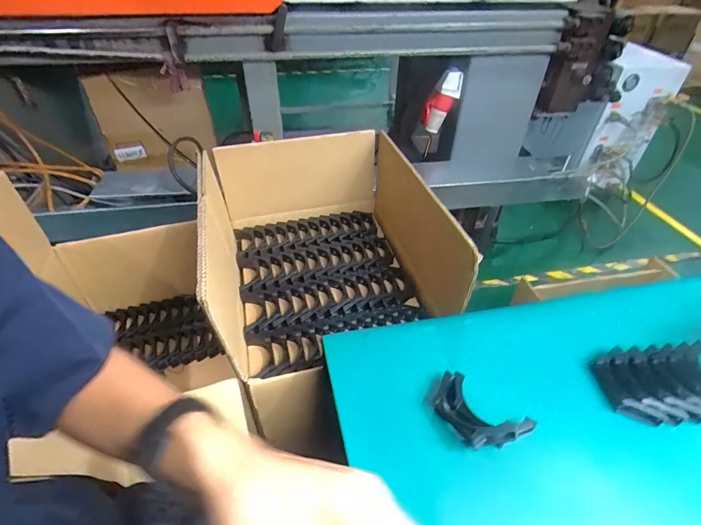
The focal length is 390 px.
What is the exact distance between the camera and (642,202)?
1852mm

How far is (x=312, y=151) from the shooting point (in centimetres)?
74.4

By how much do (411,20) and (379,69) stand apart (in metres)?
1.46

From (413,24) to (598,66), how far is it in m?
0.80

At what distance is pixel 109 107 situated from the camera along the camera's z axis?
1.30 meters

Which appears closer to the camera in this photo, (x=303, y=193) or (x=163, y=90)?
(x=303, y=193)

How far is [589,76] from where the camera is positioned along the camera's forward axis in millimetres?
1471

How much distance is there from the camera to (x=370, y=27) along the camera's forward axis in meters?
1.18

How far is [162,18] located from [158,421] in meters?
1.15

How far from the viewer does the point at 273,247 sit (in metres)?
0.76

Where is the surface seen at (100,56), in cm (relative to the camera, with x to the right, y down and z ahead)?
(-68.2, -56.4, 106.0)

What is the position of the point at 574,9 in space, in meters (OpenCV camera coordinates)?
(0.749, -0.849, 1.301)

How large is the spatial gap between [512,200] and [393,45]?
0.66 meters

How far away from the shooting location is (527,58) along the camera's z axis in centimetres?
138.9

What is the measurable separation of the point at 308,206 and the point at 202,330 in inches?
13.59

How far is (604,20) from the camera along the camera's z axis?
1.35 meters

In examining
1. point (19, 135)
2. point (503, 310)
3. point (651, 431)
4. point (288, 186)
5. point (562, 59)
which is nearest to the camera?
point (651, 431)

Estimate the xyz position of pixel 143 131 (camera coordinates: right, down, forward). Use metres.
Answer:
(-0.731, -0.465, 1.374)

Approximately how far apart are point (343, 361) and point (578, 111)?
5.961 feet

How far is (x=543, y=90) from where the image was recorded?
159.7cm

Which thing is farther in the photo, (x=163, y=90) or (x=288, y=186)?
(x=163, y=90)

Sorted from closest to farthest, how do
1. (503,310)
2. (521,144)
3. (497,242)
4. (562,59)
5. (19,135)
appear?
1. (503,310)
2. (19,135)
3. (562,59)
4. (497,242)
5. (521,144)

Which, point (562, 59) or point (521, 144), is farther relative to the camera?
point (521, 144)
